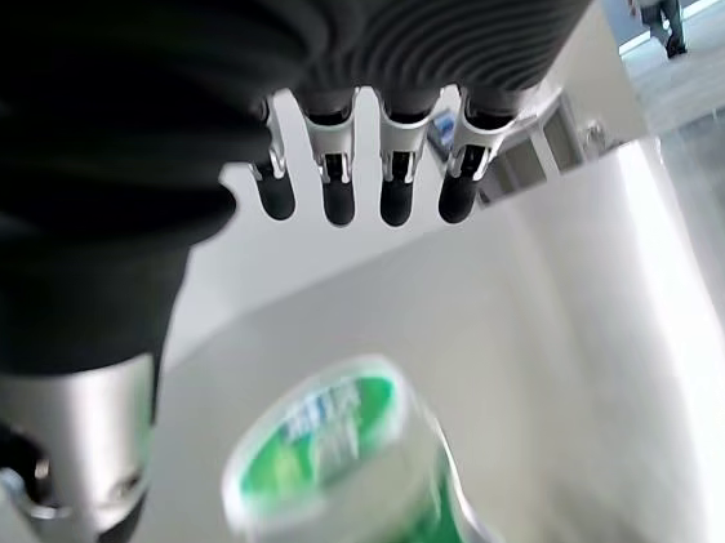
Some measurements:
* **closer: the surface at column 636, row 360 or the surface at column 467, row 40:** the surface at column 467, row 40
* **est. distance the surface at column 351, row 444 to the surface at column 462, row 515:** 4cm
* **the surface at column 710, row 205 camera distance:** 27cm
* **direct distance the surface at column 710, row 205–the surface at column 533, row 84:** 27cm
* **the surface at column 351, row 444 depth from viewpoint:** 12cm
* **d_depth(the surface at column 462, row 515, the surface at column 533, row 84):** 4cm
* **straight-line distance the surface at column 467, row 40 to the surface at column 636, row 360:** 25cm
